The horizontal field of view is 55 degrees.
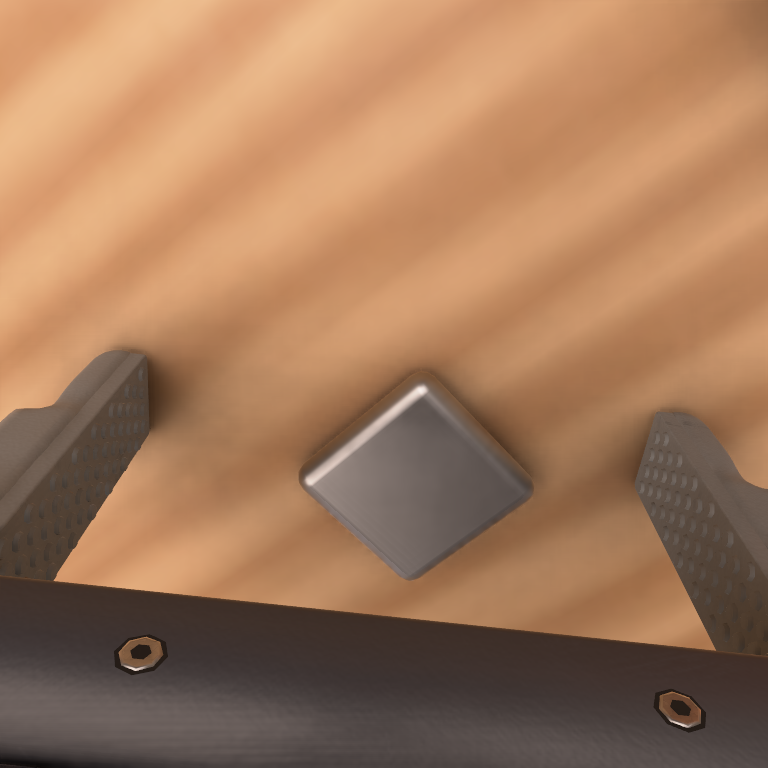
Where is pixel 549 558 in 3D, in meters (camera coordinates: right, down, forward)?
(0.040, 0.042, 0.178)

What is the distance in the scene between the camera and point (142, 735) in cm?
6.0

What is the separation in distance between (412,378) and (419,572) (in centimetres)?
4.8

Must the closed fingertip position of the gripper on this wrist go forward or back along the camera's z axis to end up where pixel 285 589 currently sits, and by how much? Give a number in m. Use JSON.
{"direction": "forward", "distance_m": 0.020}

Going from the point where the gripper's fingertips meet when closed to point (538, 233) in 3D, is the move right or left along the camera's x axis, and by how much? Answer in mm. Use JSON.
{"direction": "right", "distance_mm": 28}

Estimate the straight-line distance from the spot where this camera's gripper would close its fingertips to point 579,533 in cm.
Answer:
5.2

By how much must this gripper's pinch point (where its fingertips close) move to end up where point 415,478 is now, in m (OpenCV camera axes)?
(0.004, 0.012, -0.003)

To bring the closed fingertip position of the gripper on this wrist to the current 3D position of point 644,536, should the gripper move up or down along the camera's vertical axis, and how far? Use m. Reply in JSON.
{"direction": "down", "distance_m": 0.028}

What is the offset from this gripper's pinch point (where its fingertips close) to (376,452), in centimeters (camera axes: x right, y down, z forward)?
(-0.5, 0.6, -0.5)

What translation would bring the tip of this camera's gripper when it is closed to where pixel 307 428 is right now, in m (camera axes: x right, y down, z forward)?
(-0.020, 0.002, 0.002)

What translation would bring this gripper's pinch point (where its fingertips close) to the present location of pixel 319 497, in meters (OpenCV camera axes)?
(-0.017, 0.017, 0.000)

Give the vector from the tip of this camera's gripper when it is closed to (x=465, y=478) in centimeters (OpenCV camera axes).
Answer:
(1.5, 1.2, -0.3)

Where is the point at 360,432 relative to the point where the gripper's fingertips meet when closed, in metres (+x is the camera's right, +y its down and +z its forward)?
(-0.008, 0.002, -0.006)

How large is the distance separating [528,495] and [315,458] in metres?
0.048

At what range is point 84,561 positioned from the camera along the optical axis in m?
0.182

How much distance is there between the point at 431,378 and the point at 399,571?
0.159 feet

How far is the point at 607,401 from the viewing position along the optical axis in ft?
0.527

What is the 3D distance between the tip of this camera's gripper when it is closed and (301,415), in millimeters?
22

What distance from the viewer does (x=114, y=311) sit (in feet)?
0.510

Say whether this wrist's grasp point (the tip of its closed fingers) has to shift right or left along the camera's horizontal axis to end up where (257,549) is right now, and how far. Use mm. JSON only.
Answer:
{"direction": "left", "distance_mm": 34}
